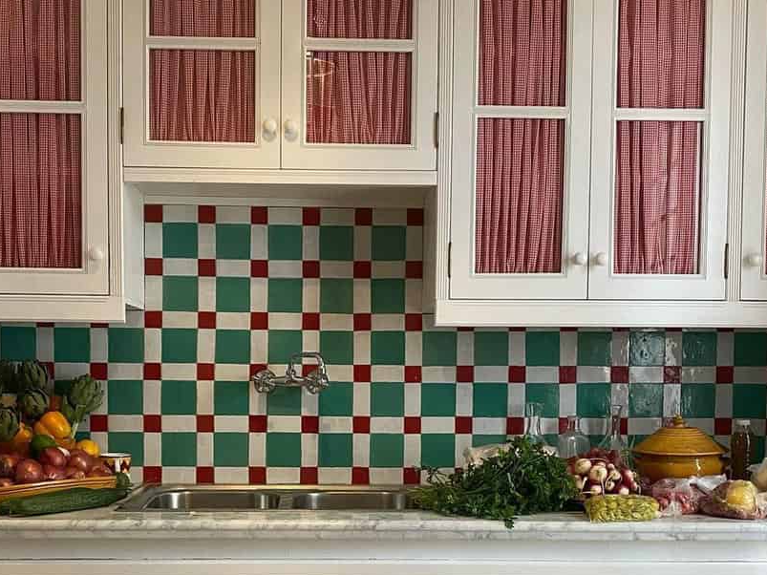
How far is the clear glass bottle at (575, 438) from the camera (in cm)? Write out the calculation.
Endpoints: (570, 416), (570, 461)
Actual span ≈ 14.1 cm
Span in pixels = 461 - 416 = 45 px
Focal length ≈ 980 px
Distance from the camera = focal length × actual span / span in pixels = 980 × 14.1 / 45 = 307.1 cm
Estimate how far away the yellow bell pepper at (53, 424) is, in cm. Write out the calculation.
Endpoints: (36, 422), (72, 437)
Actual span ≈ 11.4 cm
Span in pixels = √((72 - 36)² + (437 - 422)²) = 39 px
Distance from the camera = focal length × actual span / span in pixels = 980 × 11.4 / 39 = 286.5 cm
